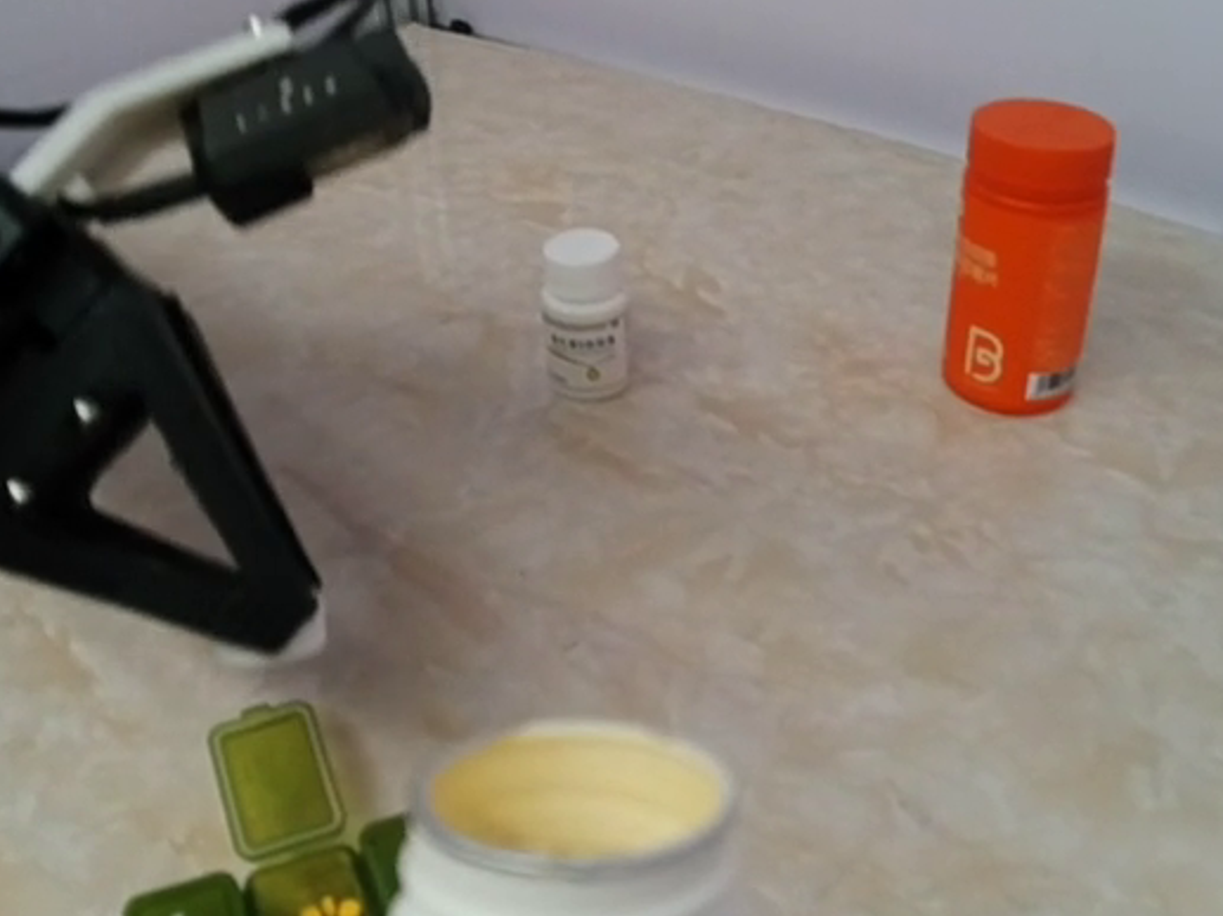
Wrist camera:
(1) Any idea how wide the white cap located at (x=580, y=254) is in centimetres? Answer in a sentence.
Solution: My estimate is 2.6 cm.
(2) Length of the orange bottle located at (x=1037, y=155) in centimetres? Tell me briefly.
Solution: Best guess, 11.5 cm.
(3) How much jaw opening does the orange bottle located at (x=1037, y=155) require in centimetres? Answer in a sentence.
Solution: I'd estimate 4.9 cm.
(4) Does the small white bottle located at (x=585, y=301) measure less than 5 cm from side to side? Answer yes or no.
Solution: Yes
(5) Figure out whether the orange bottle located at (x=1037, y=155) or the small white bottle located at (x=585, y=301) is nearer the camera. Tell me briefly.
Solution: Going with the orange bottle.
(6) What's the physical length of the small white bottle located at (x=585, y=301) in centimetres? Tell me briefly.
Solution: About 6.4 cm.
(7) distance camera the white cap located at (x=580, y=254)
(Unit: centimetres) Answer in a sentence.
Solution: The depth is 43.9 cm.
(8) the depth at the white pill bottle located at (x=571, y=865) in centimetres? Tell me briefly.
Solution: Somewhere near 7.1 cm.
